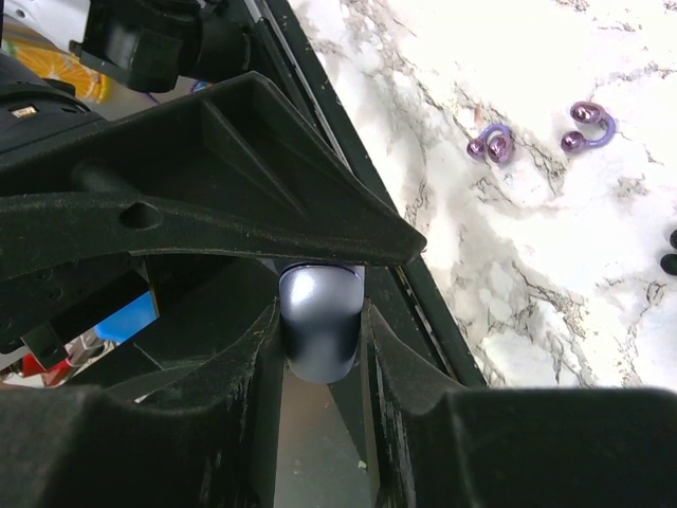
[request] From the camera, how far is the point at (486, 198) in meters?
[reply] Approx. 0.291 m
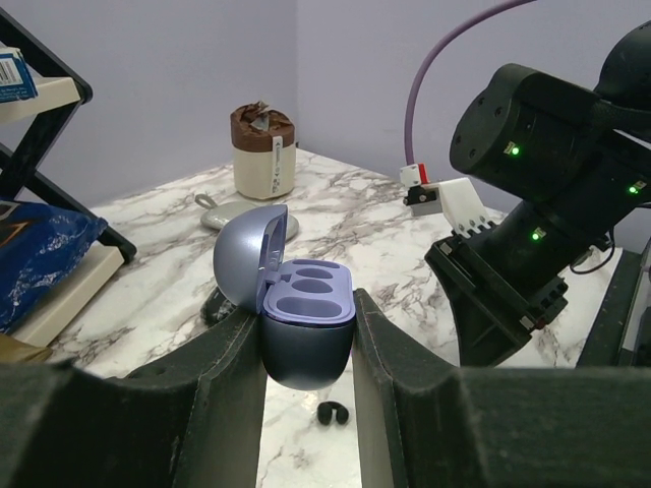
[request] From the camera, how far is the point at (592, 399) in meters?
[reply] Approx. 0.032 m
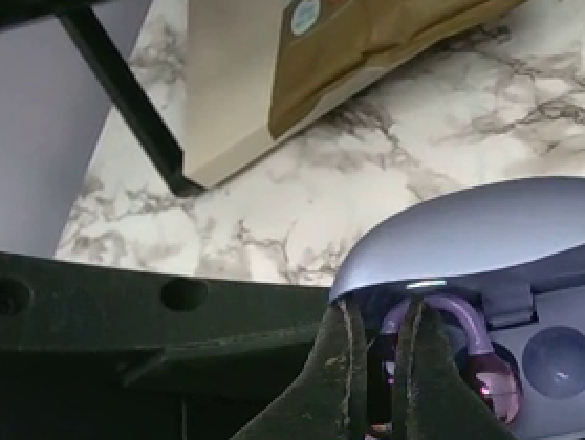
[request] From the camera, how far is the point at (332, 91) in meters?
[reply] Approx. 0.478 m
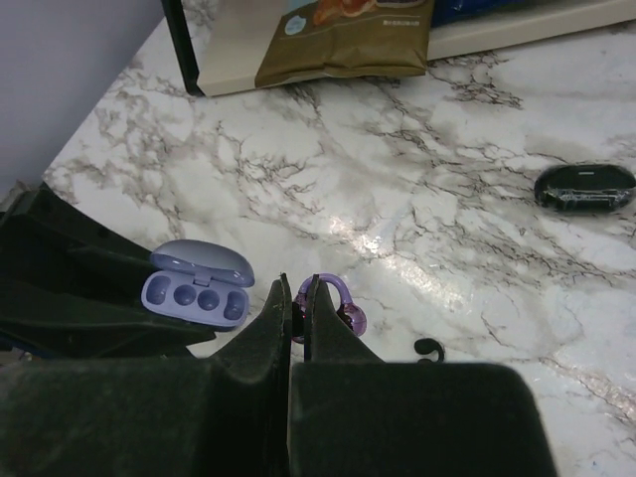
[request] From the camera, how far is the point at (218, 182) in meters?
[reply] Approx. 0.459 m
